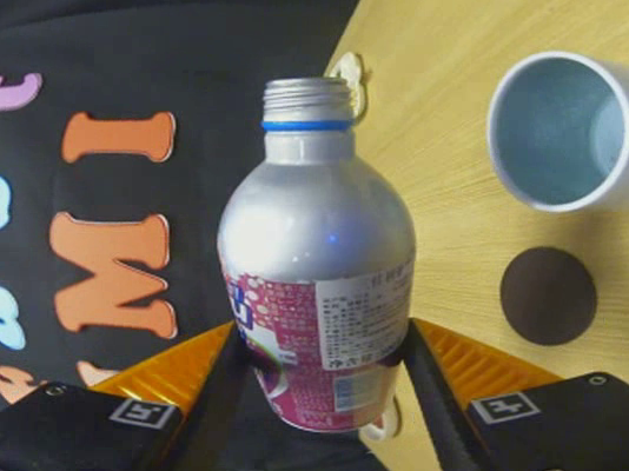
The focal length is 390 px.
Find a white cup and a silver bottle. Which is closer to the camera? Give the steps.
White cup: at (623, 166), depth ≈ 7.3 cm
Silver bottle: at (315, 227), depth ≈ 9.7 cm
Compare the depths: 7.3 < 9.7
Closer to the camera: white cup
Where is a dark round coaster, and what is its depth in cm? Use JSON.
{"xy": [544, 280], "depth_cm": 17.6}
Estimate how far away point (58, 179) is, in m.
0.597
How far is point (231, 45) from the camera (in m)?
0.634
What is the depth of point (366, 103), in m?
0.415
